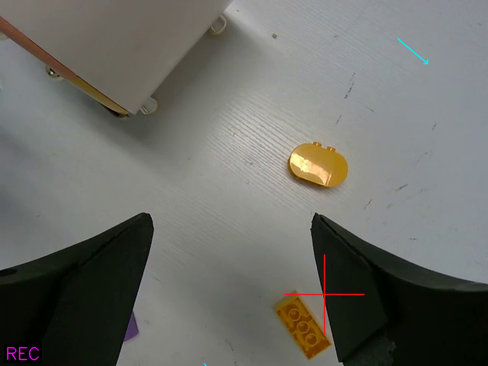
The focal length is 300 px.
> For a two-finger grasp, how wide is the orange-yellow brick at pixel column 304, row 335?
32 mm.
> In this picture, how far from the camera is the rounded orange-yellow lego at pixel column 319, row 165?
320 mm.
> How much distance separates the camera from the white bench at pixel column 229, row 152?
357 mm.
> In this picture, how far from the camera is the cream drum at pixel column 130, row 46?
227 mm.
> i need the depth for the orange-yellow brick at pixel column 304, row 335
323 mm.
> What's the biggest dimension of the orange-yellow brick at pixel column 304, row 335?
66 mm.
